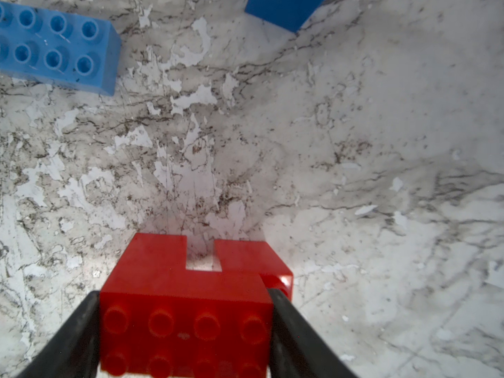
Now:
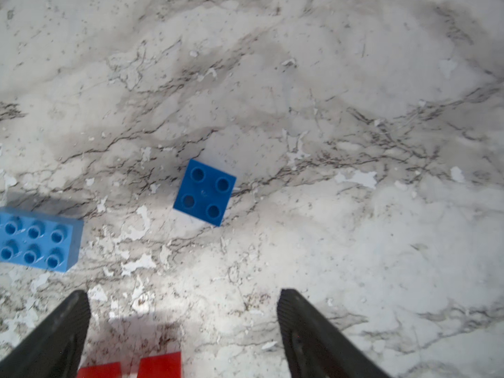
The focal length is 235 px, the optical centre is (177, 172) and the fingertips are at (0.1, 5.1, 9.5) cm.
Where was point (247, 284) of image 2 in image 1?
[341, 128]
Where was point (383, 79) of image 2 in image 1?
out of view
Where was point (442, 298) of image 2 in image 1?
out of view
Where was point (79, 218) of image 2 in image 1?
[116, 33]
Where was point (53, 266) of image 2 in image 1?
[85, 70]
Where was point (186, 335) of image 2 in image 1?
[255, 193]
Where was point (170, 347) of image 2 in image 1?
[232, 208]
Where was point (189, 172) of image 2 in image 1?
out of view
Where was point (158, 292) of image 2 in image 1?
[219, 136]
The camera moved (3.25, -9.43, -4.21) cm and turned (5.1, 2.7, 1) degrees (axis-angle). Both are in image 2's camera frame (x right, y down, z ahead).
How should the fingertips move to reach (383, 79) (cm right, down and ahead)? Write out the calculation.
Same point in image 1: out of view, so can't triangulate
Depth ≈ 18.5 cm
Right of the camera ≈ 16.3 cm
Down from the camera ≈ -6.9 cm
From the fingertips = (right, down, depth) - fingertips = (16.3, -6.9, 18.5) - (0.1, 5.1, 9.5) = (16.2, -12.0, 9.0) cm
Would closing now pinch that exact spot? no
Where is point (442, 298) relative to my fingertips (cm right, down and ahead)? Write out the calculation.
Same point in image 1: out of view, so can't triangulate
Depth ≈ 18.2 cm
Right of the camera ≈ 20.7 cm
Down from the camera ≈ 9.2 cm
From the fingertips = (right, down, depth) - fingertips = (20.7, 9.2, 18.2) - (0.1, 5.1, 9.5) = (20.6, 4.1, 8.7) cm
Would closing now pinch that exact spot? no
